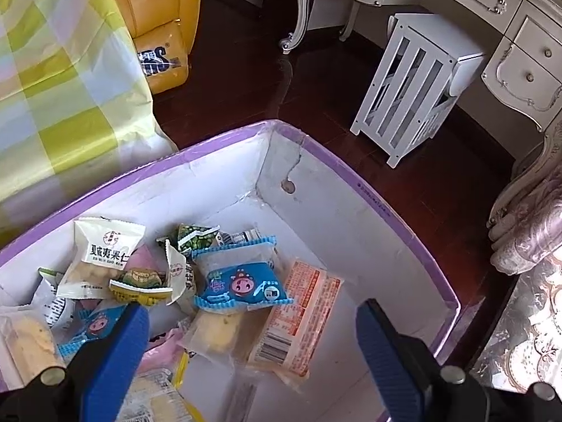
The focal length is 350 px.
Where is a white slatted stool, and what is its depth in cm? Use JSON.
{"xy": [417, 85], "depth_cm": 92.2}
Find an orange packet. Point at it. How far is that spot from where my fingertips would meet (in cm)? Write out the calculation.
Where the fingertips would meet: at (256, 314), depth ≈ 12.9 cm
Orange packet: at (294, 326), depth ≈ 27.6 cm
Forward = object depth - fingertip depth = 27.6 - 12.9 = 14.7 cm
Right of the fingertips ≈ 3.3 cm
Down from the fingertips ≈ 5.3 cm
Total distance = sqrt(forward^2 + right^2 + down^2) = sqrt(14.7^2 + 3.3^2 + 5.3^2) = 16.0 cm
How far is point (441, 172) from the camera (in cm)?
121.7
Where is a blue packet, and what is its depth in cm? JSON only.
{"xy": [241, 284], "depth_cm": 27.6}
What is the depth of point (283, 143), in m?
0.330
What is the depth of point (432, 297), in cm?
26.1
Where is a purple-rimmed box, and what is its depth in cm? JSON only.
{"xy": [423, 264], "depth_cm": 26.6}
